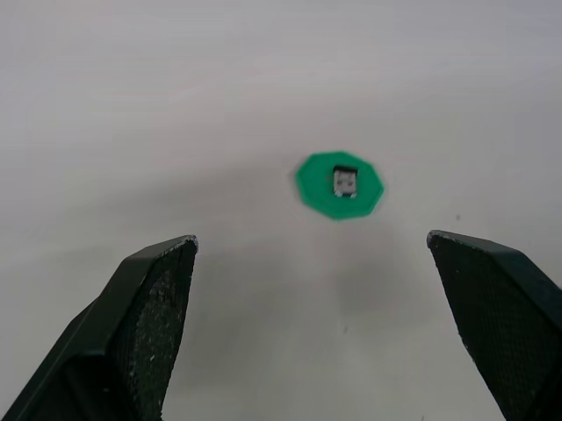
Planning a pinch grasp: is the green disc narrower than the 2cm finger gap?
No

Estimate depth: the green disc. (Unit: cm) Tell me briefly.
The green disc sits about 19.7cm away.

